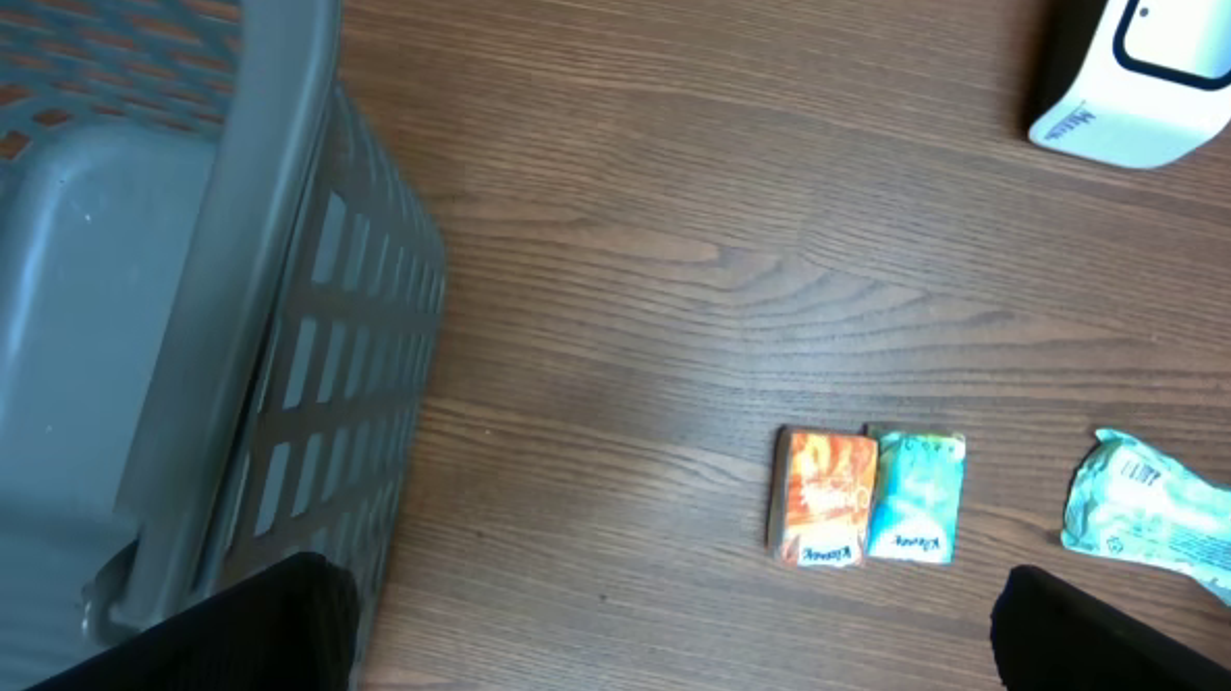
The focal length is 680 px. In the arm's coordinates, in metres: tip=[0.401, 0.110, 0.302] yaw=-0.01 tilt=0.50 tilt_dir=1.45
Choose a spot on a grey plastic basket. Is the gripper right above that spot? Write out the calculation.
Grey plastic basket: pixel (223, 243)
Going straight down, the gripper lands at: (633, 435)
Offset right in the picture ≈ -0.075 m
Offset up in the picture ≈ 0.053 m
Picture right, in the arm's axes = (cos(yaw), sin(yaw)) = (cos(-0.01), sin(-0.01)) = (1.000, -0.010)
Picture up, in the arm's axes = (-sin(yaw), cos(yaw)) = (0.010, 1.000)
Move = offset right * picture right + offset up * picture up = -0.075 * (1.000, -0.010) + 0.053 * (0.010, 1.000) = (-0.074, 0.054) m
New position = tip + move = (0.401, 0.110) + (-0.074, 0.054) = (0.327, 0.164) m
Length of the move = sqrt((-0.074)^2 + 0.054^2) = 0.092 m
Lined up (within 0.02 m)? 0.092 >= 0.02, so no
